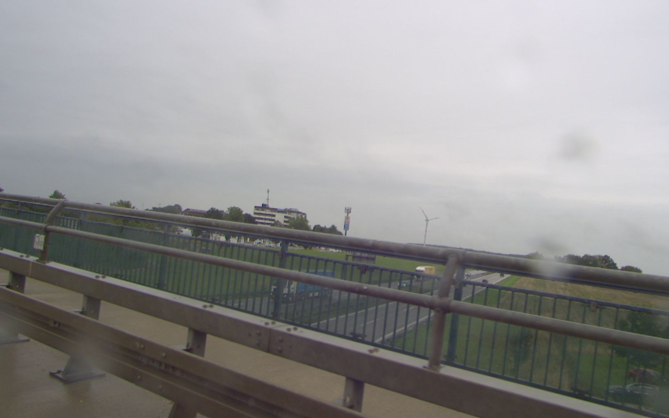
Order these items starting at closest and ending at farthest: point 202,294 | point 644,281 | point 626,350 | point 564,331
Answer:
point 644,281, point 626,350, point 564,331, point 202,294

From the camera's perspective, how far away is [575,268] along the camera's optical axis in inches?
79.8

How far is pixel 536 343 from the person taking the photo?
4242mm

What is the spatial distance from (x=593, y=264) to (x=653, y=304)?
46.2 meters

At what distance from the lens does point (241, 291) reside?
21.7ft

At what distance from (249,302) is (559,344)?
159 inches

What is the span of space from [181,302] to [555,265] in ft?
21.4

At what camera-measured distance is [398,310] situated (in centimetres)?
513

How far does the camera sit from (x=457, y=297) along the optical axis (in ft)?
7.54

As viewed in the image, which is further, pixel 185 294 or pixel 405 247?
pixel 185 294

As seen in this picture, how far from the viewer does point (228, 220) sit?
3286 mm

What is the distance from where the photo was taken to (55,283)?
423 centimetres

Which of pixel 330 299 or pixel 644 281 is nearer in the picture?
pixel 644 281

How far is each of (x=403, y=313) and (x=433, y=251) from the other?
282 cm

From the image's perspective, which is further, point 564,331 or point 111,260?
point 111,260

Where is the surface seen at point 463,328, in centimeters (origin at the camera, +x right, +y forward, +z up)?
(136, 473, -120)

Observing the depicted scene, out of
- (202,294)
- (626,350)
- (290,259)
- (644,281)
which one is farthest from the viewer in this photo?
(202,294)

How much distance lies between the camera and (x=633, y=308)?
39.1 metres

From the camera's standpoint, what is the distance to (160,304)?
7327mm

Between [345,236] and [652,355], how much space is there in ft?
9.86

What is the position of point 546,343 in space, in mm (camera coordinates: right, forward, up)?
(2019, 4208, -1228)

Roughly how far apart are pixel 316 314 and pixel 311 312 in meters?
0.10

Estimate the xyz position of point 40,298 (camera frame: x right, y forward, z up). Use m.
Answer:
(-4.04, 6.75, -1.20)
